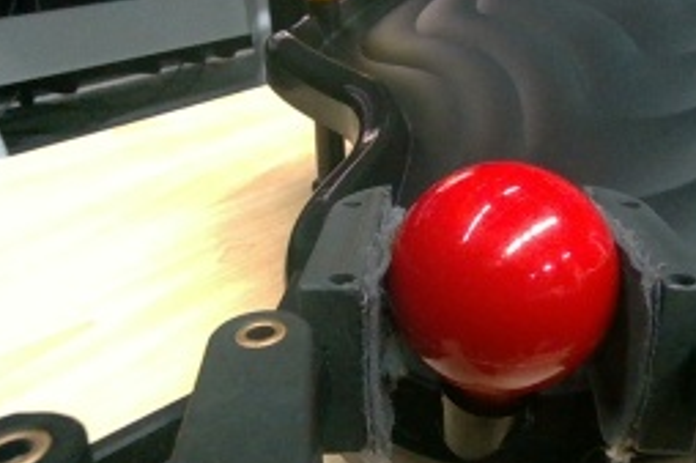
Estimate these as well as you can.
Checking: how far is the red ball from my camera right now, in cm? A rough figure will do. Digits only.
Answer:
8
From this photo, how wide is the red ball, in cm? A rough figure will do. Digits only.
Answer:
3
